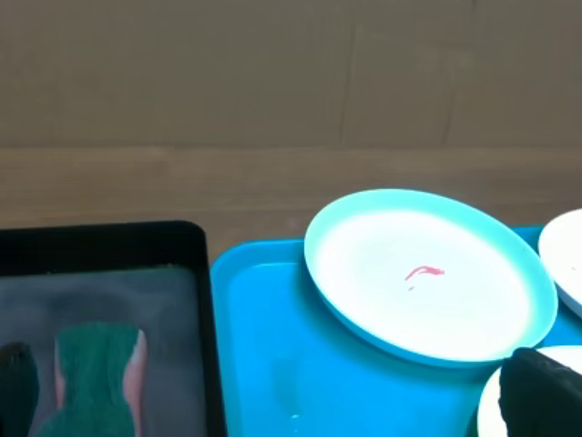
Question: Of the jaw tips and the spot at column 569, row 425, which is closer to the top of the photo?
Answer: the jaw tips

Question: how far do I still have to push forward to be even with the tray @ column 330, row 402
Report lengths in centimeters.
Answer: 13.3 cm

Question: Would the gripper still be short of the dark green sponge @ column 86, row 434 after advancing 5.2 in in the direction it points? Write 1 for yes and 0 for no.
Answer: 0

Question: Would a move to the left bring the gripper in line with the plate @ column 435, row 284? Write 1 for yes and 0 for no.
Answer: 0

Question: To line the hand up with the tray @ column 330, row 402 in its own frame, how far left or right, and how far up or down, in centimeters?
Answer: 3.6 cm to the right / 16.2 cm down

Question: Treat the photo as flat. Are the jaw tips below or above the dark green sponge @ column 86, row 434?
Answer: above

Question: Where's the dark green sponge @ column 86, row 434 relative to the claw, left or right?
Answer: left

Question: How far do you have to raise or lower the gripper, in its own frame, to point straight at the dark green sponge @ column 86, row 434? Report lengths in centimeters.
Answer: 13.3 cm down

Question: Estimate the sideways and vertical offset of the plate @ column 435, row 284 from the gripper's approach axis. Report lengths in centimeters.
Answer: 12.7 cm to the right / 14.8 cm down

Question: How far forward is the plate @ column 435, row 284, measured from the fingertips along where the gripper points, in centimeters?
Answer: 23.2 cm

